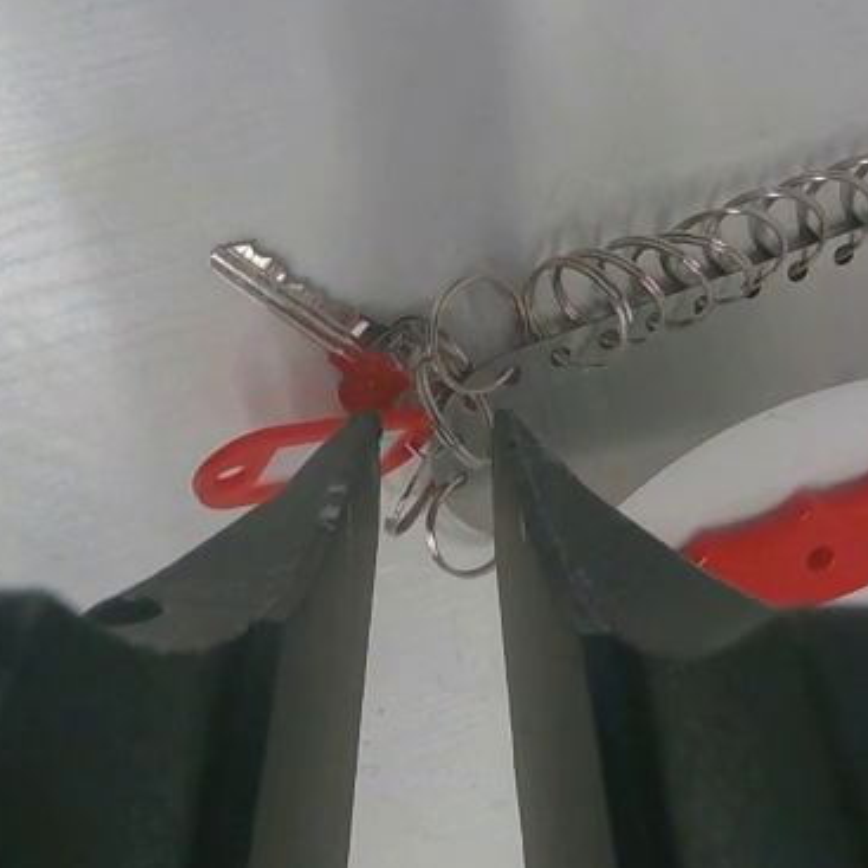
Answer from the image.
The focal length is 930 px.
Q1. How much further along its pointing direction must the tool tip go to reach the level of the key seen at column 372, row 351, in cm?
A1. 2.6cm.

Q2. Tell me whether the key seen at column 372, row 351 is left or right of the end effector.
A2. Left.

